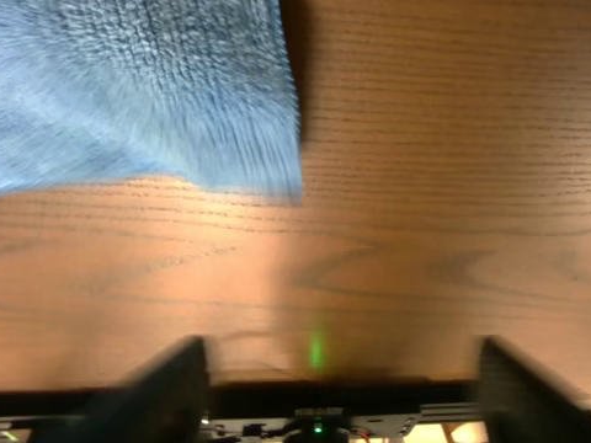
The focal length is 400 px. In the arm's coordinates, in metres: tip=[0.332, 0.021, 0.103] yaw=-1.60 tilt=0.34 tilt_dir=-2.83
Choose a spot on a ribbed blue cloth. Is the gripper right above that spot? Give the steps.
Ribbed blue cloth: at (107, 90)
Spot straight below the gripper: (308, 123)
Gap right in the image ≈ -0.081 m
Gap up in the image ≈ 0.020 m
Image right, in the arm's axes = (cos(yaw), sin(yaw)) = (cos(-1.60), sin(-1.60)) = (-0.029, -1.000)
Image up, in the arm's axes = (-sin(yaw), cos(yaw)) = (1.000, -0.029)
Move = gap right × image right + gap up × image up = -0.081 × (-0.029, -1.000) + 0.020 × (1.000, -0.029) = (0.022, 0.080) m
Goal = tip + move = (0.332, 0.021) + (0.022, 0.080) = (0.354, 0.101) m
Length of the move = √(0.022² + 0.080²) = 0.083 m
Lined up (within 0.02 m)? 0.083 ≥ 0.02, so no
